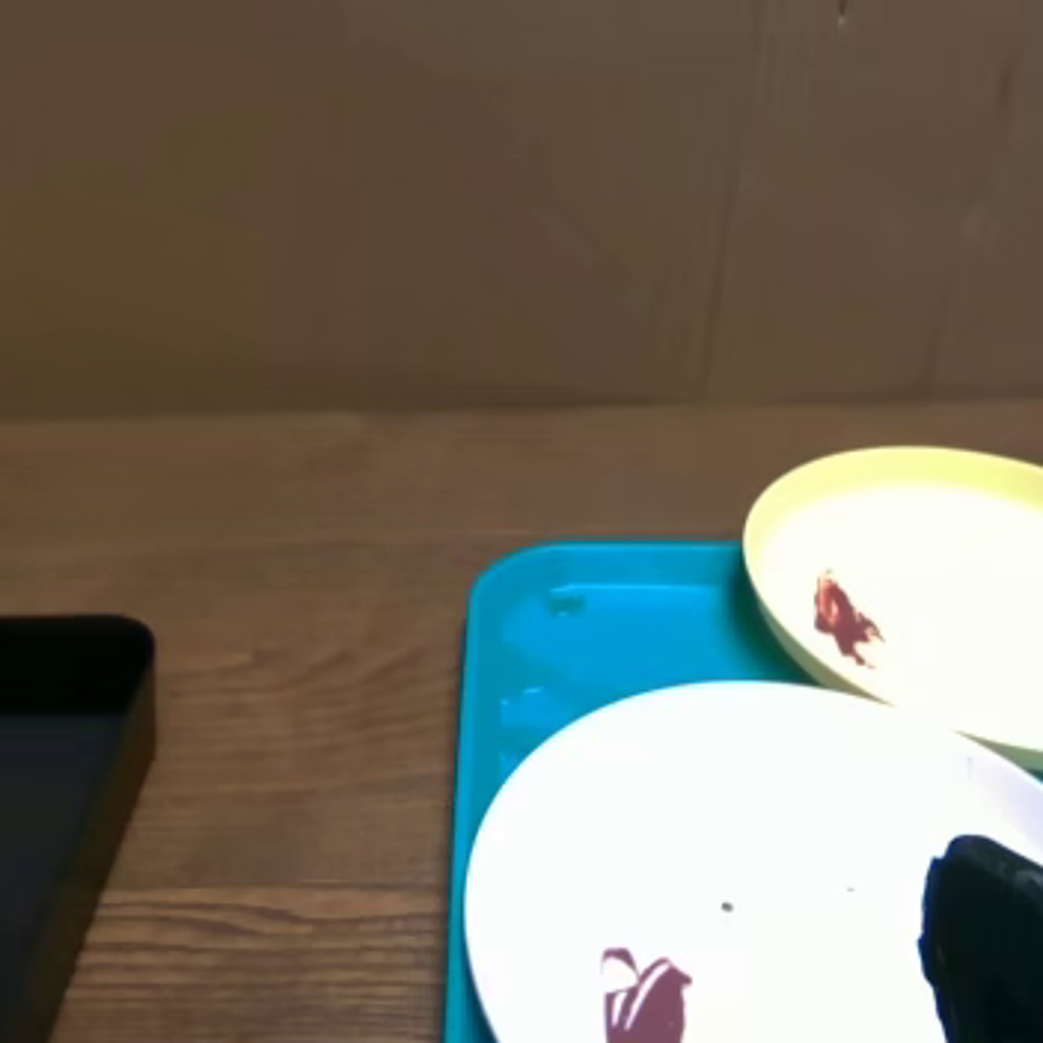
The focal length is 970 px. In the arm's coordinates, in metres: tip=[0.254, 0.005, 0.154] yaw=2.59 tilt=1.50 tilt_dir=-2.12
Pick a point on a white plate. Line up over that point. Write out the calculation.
White plate: at (782, 863)
Where the gripper would land: below the image
Error right in the image: about 0.099 m
Error up in the image: about 0.141 m
Image right, in the arm's axes = (cos(yaw), sin(yaw)) = (cos(2.59), sin(2.59)) = (-0.852, 0.524)
Image up, in the arm's axes = (-sin(yaw), cos(yaw)) = (-0.524, -0.852)
Move = error right * image right + error up * image up = 0.099 * (-0.852, 0.524) + 0.141 * (-0.524, -0.852) = (-0.158, -0.068) m
Goal = tip + move = (0.254, 0.005) + (-0.158, -0.068) = (0.096, -0.063) m
Distance to move = sqrt((-0.158)^2 + (-0.068)^2) = 0.172 m
Lined up before the move (within 0.02 m)? 0.172 >= 0.02, so no
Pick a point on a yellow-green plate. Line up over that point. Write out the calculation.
Yellow-green plate: at (1005, 604)
Where the gripper would land: below the image
Error right in the image: about 0.229 m
Error up in the image: about 0.273 m
Image right, in the arm's axes = (cos(yaw), sin(yaw)) = (cos(2.59), sin(2.59)) = (-0.852, 0.524)
Image up, in the arm's axes = (-sin(yaw), cos(yaw)) = (-0.524, -0.852)
Move = error right * image right + error up * image up = 0.229 * (-0.852, 0.524) + 0.273 * (-0.524, -0.852) = (-0.338, -0.113) m
Goal = tip + move = (0.254, 0.005) + (-0.338, -0.113) = (-0.084, -0.108) m
Distance to move = sqrt((-0.338)^2 + (-0.113)^2) = 0.356 m
Lined up before the move (within 0.02 m)? 0.356 >= 0.02, so no
